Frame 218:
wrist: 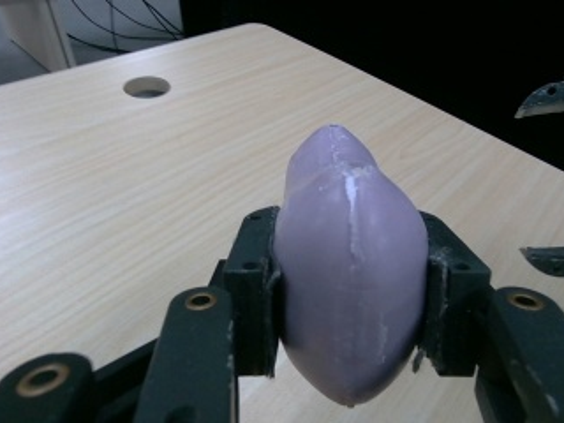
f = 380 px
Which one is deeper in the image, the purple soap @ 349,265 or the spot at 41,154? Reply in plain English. The farther one is the spot at 41,154.
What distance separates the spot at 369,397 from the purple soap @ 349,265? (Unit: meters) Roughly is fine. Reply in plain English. They're about 0.03m apart.
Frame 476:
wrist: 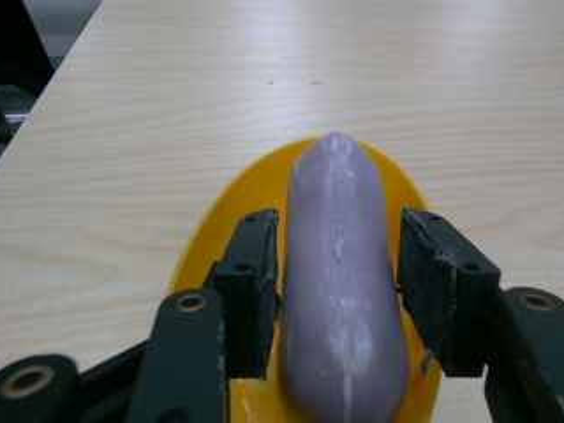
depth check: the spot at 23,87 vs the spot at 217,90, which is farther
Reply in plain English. The farther one is the spot at 23,87.
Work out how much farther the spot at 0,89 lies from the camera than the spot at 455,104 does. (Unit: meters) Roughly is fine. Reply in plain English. By about 1.17m.
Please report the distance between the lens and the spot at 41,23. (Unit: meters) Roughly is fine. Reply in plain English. Roughly 1.89m.
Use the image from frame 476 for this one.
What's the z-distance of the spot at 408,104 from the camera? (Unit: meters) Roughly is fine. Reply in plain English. Its depth is about 0.26m.
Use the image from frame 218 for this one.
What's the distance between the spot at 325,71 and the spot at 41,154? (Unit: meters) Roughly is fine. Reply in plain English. Just about 0.36m.
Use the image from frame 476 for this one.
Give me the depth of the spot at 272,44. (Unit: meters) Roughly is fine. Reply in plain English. Its depth is about 0.32m.
